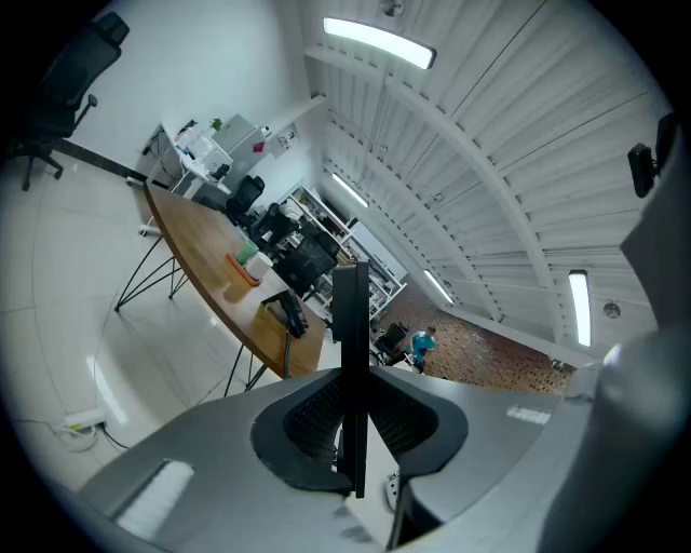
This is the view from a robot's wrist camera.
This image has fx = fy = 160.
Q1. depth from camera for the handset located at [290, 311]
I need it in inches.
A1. 21.7 in.

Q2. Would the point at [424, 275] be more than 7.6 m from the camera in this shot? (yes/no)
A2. No.

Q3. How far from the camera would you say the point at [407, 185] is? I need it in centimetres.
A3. 237.3 cm.

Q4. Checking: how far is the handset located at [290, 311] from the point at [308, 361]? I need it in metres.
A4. 0.180 m.

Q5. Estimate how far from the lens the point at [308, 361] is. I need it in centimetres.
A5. 49.5 cm.

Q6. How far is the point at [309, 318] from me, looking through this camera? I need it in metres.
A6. 0.800 m.

